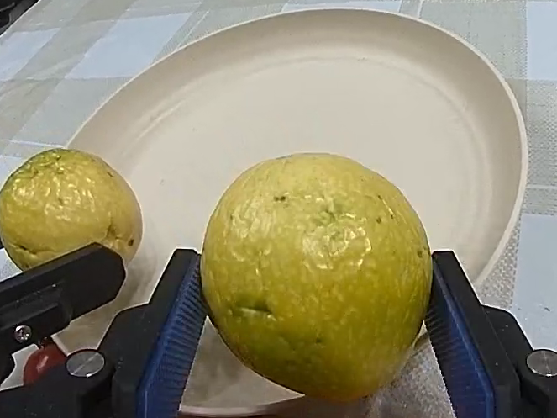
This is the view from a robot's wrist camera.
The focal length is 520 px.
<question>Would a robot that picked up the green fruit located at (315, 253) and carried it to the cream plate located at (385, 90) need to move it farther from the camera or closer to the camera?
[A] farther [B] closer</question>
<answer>[A] farther</answer>
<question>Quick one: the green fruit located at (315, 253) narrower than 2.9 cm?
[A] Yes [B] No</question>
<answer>[B] No</answer>
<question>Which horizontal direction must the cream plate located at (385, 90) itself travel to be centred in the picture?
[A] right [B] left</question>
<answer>[B] left</answer>
